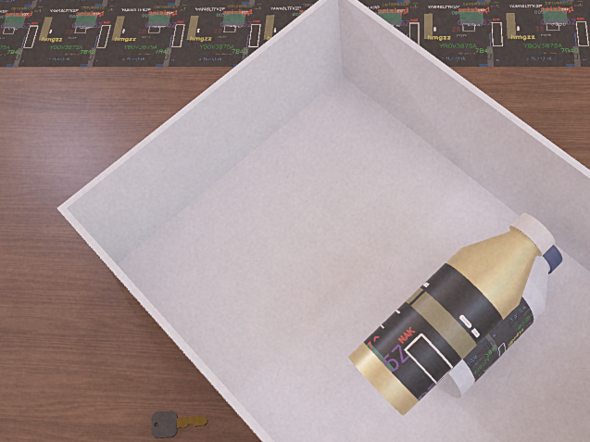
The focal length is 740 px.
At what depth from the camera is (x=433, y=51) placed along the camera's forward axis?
4.867 ft

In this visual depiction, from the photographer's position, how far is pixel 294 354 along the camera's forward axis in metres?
0.617

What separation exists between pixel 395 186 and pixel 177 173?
0.650 ft

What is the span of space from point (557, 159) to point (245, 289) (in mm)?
279

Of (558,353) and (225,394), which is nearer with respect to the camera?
(225,394)

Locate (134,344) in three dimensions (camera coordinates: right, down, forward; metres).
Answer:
(-0.139, 0.107, 0.639)

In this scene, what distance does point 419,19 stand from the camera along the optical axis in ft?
4.993

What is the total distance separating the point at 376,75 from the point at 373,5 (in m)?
0.932

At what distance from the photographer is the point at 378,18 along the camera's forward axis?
2.018 ft

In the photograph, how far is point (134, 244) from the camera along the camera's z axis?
2.195ft

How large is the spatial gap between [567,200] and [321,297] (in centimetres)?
21.5

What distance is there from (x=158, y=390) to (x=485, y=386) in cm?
26.9

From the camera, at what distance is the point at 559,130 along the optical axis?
688 mm

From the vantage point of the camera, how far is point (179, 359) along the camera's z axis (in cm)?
62.9

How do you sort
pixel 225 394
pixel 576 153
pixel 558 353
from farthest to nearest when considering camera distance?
pixel 576 153 → pixel 558 353 → pixel 225 394

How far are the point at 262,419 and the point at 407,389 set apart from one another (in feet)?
0.501

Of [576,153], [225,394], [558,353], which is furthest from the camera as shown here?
[576,153]

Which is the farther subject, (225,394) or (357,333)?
(357,333)

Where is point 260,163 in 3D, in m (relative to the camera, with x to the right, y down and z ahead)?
(-0.033, -0.055, 0.702)

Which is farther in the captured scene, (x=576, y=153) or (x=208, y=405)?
(x=576, y=153)

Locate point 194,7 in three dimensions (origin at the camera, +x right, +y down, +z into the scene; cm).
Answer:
(-21.7, -46.2, 159.8)

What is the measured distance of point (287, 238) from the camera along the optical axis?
0.665m

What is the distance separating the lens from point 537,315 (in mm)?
572
